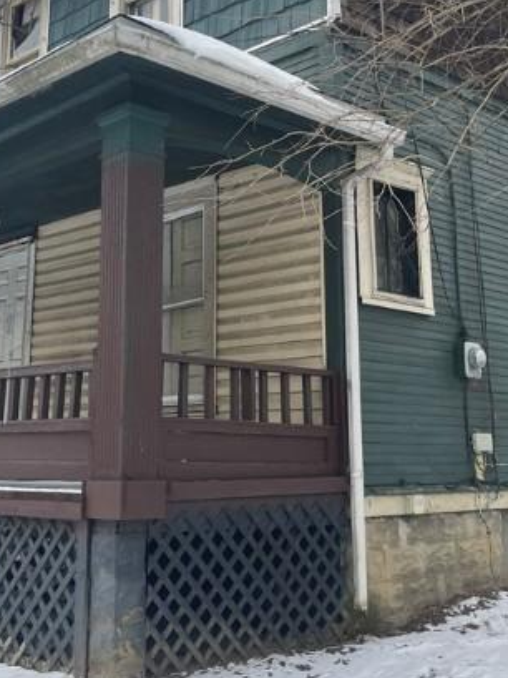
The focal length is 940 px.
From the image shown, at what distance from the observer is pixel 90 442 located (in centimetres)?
576

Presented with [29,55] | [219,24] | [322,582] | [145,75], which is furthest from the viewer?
[29,55]

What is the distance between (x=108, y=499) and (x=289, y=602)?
5.73 feet

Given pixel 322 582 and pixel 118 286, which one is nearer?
pixel 118 286

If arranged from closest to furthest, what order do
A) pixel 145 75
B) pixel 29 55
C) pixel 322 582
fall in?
1. pixel 145 75
2. pixel 322 582
3. pixel 29 55

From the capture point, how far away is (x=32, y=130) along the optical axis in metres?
6.31

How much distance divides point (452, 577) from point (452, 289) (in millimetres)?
2398

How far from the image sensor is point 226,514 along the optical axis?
6.28 metres

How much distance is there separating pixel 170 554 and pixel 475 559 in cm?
334

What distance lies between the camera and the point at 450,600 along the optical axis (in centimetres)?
783

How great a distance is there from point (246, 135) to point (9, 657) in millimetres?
3734

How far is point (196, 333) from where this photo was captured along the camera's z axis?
8.14 meters

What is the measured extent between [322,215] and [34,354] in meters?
4.21

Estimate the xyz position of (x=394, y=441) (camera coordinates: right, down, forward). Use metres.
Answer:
(1.09, 0.78, 7.48)

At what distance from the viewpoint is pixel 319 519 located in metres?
6.88

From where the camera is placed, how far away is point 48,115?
6.04 meters

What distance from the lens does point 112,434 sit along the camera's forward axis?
5608 mm

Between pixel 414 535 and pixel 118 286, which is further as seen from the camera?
pixel 414 535

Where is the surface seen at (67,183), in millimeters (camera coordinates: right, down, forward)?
(-1590, -1321, 7906)

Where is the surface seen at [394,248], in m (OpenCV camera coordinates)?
(1.18, -0.76, 7.88)

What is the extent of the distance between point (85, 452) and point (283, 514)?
5.02ft

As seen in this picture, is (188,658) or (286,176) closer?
(188,658)

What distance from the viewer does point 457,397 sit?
825 cm
